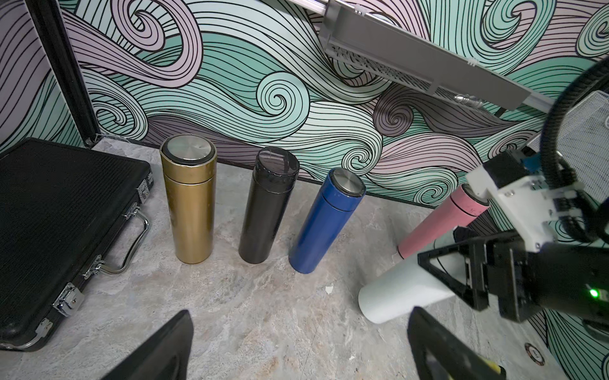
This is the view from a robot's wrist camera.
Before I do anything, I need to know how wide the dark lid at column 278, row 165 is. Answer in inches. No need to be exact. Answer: Something like 2in.
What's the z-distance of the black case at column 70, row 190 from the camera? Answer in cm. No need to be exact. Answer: Estimated at 35cm.
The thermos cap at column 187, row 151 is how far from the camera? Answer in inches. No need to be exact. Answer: Depth: 10in.
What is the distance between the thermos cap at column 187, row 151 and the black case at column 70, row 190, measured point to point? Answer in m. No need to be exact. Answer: They're about 0.26m apart.
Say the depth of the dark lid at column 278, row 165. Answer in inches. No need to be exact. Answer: Around 12in.
